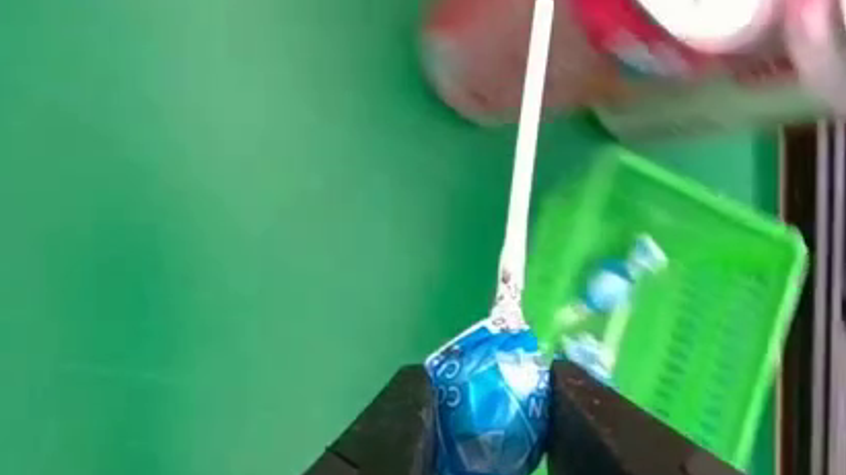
- Measuring horizontal pixel position from the image's left edge, is the blue lollipop located at column 486, row 406 farther from that edge than the cans located at column 692, row 19?
- No
- To place a cup beside the cans located at column 692, row 19 on the side away from the blue lollipop located at column 486, row 406, should it go left or right of the cans located at column 692, row 19 in the image?
- Right
